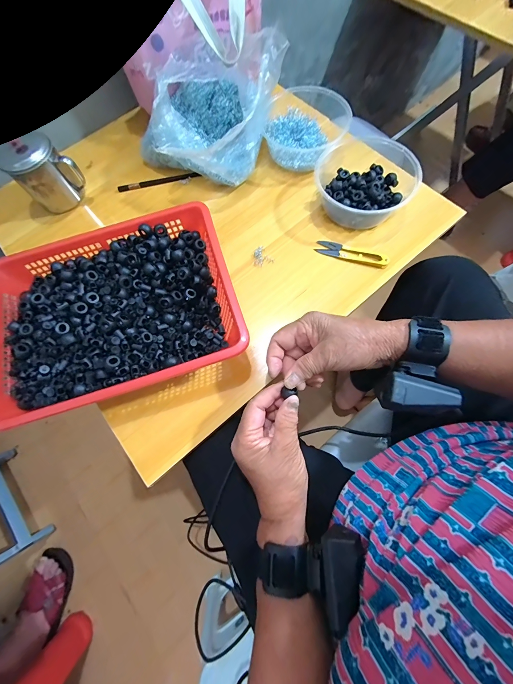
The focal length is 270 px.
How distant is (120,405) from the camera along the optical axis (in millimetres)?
358

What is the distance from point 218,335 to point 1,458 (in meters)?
0.93

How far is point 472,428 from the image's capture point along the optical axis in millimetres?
299

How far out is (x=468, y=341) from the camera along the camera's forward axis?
0.814 ft

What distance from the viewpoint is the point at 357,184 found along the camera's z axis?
16.11 inches

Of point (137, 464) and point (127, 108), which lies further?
point (127, 108)

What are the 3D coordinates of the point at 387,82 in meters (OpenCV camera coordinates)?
(0.443, -0.875, 0.914)

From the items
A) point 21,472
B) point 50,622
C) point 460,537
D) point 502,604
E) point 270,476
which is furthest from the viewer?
point 21,472

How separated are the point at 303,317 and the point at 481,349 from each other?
162 millimetres

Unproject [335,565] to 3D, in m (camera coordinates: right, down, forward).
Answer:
(0.067, 0.192, 0.232)

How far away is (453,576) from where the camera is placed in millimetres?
164

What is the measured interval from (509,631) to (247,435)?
0.20 metres

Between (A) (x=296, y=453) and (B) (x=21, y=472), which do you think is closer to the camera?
(A) (x=296, y=453)

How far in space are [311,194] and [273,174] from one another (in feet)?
0.27

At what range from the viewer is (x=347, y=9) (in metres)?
0.67

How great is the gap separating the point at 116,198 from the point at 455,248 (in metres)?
1.08

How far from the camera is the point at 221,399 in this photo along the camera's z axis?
356 mm

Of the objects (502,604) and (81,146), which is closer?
(502,604)

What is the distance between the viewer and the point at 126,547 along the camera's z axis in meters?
0.77

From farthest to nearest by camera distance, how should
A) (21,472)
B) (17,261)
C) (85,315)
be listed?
1. (21,472)
2. (17,261)
3. (85,315)

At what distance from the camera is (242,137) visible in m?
0.40

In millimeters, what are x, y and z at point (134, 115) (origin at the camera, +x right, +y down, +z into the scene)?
(-242, -450, 537)

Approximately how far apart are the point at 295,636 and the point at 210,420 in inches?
8.21
